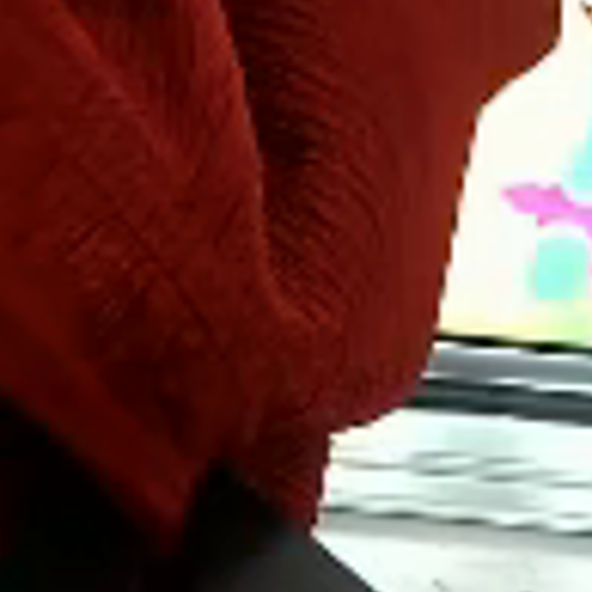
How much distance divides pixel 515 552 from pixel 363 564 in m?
0.052

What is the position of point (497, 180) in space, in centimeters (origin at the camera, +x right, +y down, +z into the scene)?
(6.3, -3.6, 45.0)

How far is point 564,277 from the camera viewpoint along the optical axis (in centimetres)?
45.8

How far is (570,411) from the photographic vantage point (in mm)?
470

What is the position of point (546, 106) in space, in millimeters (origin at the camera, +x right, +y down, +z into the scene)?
(76, -58, 443)

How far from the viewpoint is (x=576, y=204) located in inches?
17.77

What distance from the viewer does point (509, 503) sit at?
0.480m

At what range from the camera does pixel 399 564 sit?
1.596ft

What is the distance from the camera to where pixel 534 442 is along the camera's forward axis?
1.553 feet

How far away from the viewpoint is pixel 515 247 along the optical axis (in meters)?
0.456

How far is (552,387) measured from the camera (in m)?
0.468

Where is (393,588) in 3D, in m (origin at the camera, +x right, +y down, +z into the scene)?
(0.034, 0.102, 0.489)

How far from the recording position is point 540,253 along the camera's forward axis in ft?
1.496

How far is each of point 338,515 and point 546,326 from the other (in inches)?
3.74
